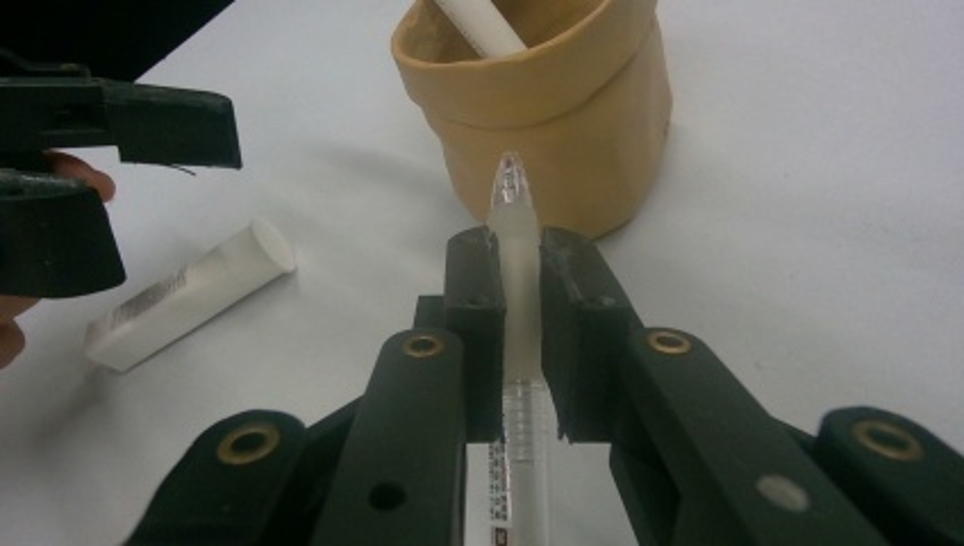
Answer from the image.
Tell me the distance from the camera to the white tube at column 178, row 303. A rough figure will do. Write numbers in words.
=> one hundred ninety-nine millimetres
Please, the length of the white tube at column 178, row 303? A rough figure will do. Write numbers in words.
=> eighty-nine millimetres
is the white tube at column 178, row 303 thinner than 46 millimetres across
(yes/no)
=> yes
